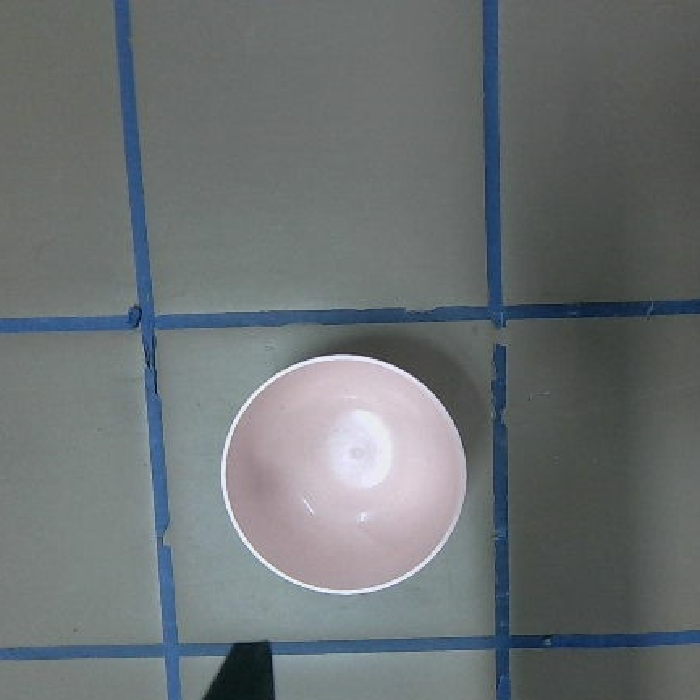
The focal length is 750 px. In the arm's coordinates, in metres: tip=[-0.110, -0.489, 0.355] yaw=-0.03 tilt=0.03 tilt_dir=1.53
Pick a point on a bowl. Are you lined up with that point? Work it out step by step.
Bowl: pixel (345, 476)
Going straight down, the gripper lands at: (461, 438)
Error right in the picture: about -0.080 m
Error up in the picture: about -0.031 m
Picture right, in the arm's axes = (cos(yaw), sin(yaw)) = (cos(-0.03), sin(-0.03)) = (1.000, -0.030)
Picture up, in the arm's axes = (-sin(yaw), cos(yaw)) = (0.030, 1.000)
Move = error right * picture right + error up * picture up = -0.080 * (1.000, -0.030) + (-0.031) * (0.030, 1.000) = (-0.081, -0.029) m
New position = tip + move = (-0.110, -0.489) + (-0.081, -0.029) = (-0.191, -0.518) m
Length of the move = sqrt((-0.081)^2 + (-0.029)^2) = 0.086 m
Lined up (within 0.02 m)? 0.086 >= 0.02, so no
